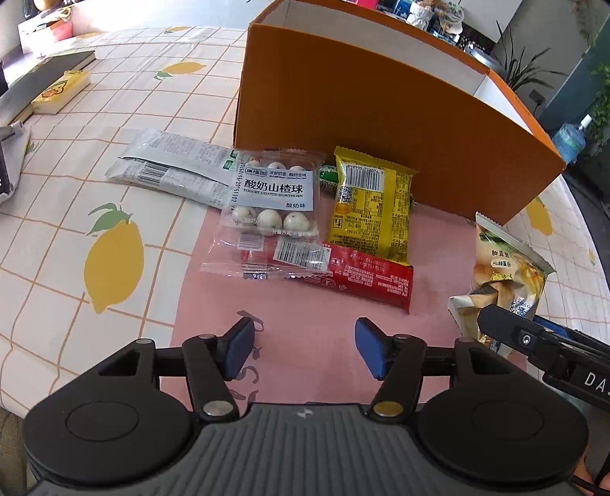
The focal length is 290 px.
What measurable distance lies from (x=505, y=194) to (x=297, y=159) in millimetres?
199

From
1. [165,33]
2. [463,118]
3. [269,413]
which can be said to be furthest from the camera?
[165,33]

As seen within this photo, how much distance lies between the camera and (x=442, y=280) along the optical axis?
0.216 meters

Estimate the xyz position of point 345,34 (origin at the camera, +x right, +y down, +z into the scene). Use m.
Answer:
(0.051, -0.270, 0.290)

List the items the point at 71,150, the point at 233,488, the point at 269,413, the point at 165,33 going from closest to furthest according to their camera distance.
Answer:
the point at 233,488 → the point at 269,413 → the point at 71,150 → the point at 165,33

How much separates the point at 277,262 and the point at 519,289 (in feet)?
0.521

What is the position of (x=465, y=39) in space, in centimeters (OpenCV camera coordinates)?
(102.7, -134.4, 127.6)

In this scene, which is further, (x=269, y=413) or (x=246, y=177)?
(x=246, y=177)

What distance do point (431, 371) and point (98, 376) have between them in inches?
4.18

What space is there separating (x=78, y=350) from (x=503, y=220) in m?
0.387

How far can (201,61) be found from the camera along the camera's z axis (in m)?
0.306

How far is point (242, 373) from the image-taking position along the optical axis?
0.493ft

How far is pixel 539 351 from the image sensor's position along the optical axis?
10.5 centimetres

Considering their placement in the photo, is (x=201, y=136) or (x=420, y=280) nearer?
(x=420, y=280)

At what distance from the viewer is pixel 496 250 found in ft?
0.527

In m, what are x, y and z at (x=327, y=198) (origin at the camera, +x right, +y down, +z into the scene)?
(0.017, -0.038, 0.220)

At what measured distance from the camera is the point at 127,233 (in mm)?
174

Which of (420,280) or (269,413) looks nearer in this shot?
(269,413)

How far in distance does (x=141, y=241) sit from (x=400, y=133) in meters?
0.199

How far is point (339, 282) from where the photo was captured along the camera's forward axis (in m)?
0.182

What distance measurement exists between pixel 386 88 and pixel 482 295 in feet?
0.485

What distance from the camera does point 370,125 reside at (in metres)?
0.192

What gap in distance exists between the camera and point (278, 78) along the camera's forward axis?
0.166m
